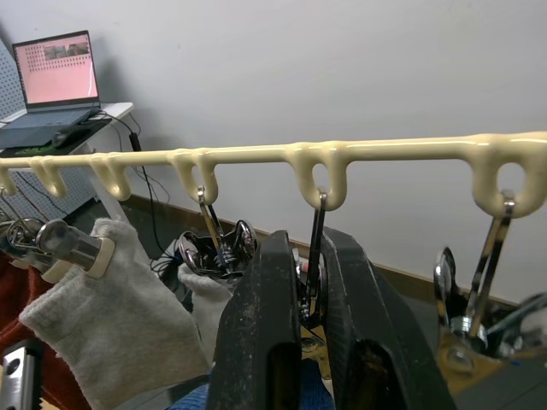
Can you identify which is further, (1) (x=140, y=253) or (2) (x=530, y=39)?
(2) (x=530, y=39)

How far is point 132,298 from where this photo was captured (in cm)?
21.2

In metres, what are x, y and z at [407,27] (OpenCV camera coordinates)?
(0.268, -0.352, 0.672)

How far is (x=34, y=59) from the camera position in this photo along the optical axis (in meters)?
1.134

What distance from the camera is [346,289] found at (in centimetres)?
6.9

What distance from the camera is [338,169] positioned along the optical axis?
90 millimetres

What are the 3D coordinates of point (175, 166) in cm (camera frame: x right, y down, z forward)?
(-3.4, -1.2, 11.6)

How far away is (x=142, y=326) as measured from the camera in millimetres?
220

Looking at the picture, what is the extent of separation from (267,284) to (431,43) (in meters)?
0.753

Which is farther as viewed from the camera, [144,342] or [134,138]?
[134,138]

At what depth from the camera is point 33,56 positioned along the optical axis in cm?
113.2

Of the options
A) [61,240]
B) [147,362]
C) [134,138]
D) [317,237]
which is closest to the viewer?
[317,237]

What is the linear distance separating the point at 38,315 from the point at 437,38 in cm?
75.9

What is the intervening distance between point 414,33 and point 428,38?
30 millimetres

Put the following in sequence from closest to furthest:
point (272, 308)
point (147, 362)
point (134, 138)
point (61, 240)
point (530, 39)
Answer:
point (272, 308), point (61, 240), point (147, 362), point (530, 39), point (134, 138)

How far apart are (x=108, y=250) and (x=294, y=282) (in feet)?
0.542

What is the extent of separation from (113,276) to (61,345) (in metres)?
0.046

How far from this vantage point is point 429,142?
0.083m

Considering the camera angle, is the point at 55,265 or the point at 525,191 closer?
the point at 525,191

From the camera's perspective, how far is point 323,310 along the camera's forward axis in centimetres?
8.3

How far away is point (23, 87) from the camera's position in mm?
1180

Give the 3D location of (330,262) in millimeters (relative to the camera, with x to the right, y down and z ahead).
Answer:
(14, 15, 82)

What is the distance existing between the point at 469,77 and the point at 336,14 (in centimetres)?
30.6
